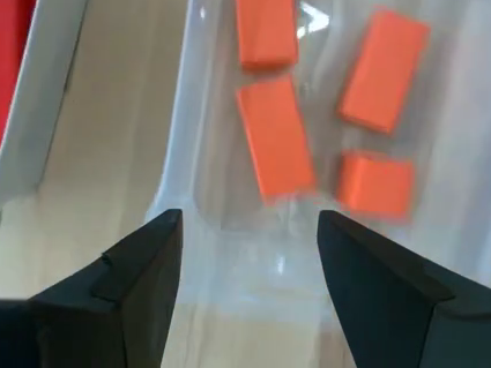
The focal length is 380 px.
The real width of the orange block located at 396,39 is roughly three centimetres.
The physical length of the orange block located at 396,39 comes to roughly six centimetres.
